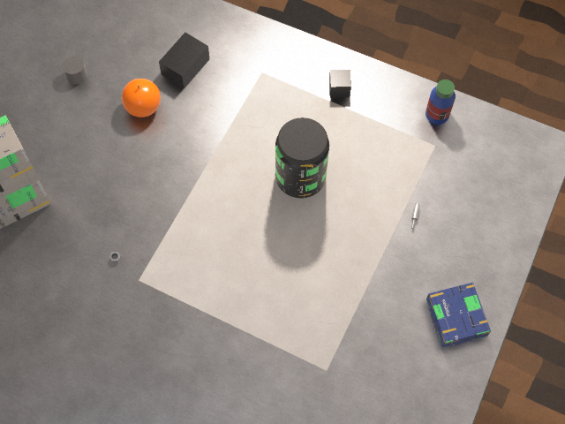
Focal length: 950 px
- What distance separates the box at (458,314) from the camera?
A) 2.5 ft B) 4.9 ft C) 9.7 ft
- B
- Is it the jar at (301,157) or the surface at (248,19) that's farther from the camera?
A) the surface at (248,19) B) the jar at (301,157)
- A
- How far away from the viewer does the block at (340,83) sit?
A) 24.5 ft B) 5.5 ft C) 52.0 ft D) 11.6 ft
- B
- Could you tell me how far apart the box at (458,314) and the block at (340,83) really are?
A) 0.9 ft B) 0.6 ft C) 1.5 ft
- C
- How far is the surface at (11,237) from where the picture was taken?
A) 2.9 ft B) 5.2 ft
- B
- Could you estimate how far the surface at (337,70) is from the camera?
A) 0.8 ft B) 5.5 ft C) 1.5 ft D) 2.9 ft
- B
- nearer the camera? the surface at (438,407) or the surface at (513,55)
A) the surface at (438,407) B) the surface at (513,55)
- A
